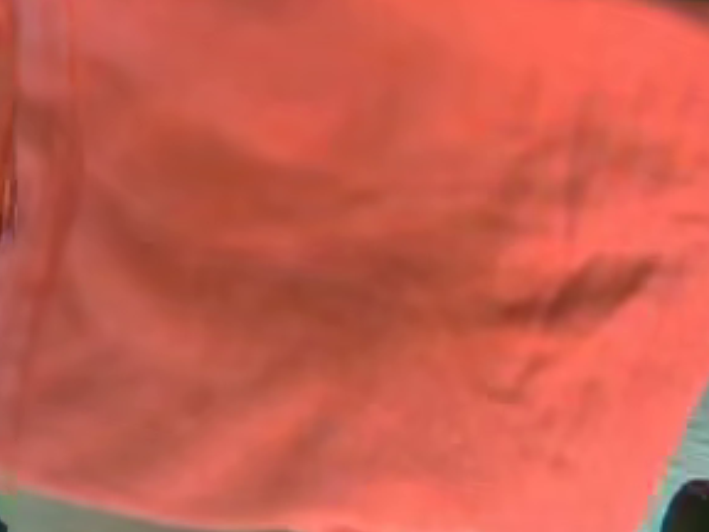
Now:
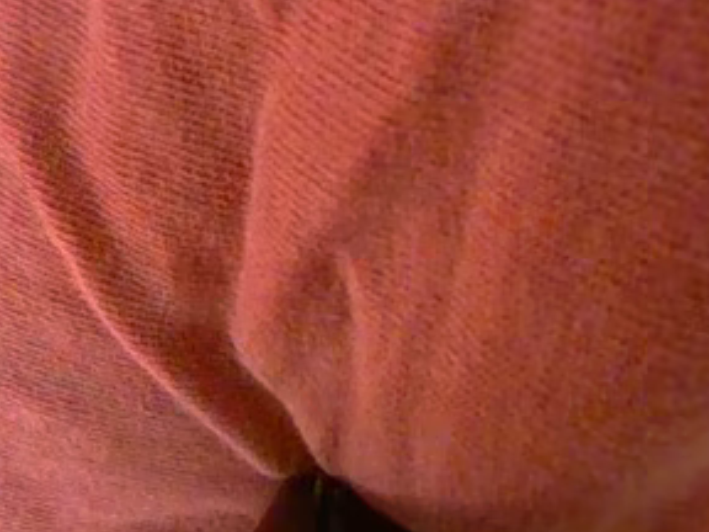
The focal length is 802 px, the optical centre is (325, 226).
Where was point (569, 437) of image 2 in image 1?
[346, 318]
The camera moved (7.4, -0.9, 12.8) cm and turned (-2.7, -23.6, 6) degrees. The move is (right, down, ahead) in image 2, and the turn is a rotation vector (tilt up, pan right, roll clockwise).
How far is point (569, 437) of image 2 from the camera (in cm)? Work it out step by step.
Match in image 1: (346, 318)
Lens distortion: small
Without the rotation = (346, 318) rotated by (2.7, 23.6, -6) degrees = (708, 265)
Disparity in y = 265 − 437 = -172 px
Pixels from centre = 265 − 226 = 39 px
Depth = (focal length × move down − pixels from centre × move ahead) / disparity = (802 × (-0.9) − 39 × 12.8) / (-172) = (-721.8 − 499.2) / (-172) = -1221 / (-172) = 7.1 cm
